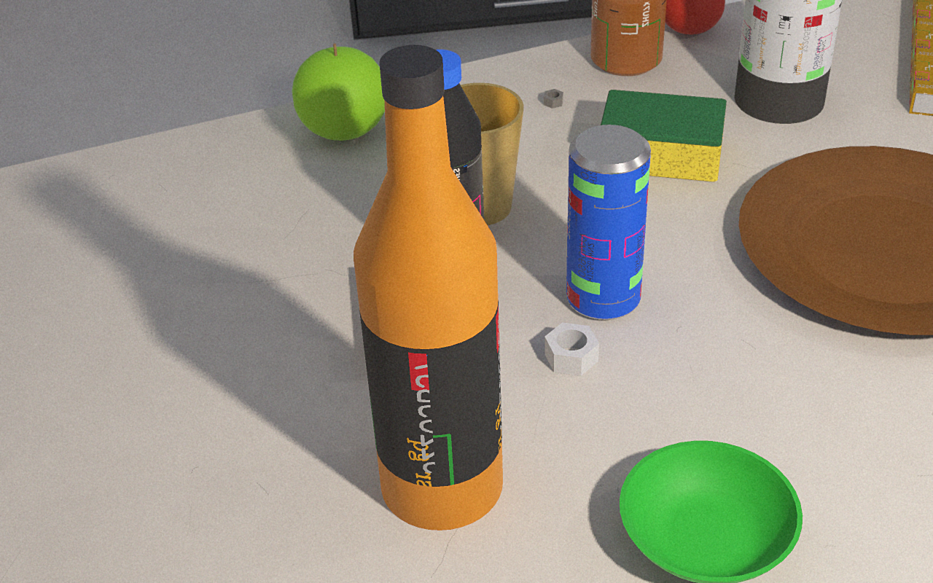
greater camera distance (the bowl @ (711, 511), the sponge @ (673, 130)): sponge
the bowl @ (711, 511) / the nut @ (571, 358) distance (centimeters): 14.5
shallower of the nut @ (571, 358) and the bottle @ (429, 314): bottle
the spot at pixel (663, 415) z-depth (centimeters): 85.1
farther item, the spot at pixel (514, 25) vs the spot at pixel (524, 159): spot at pixel (514, 25)
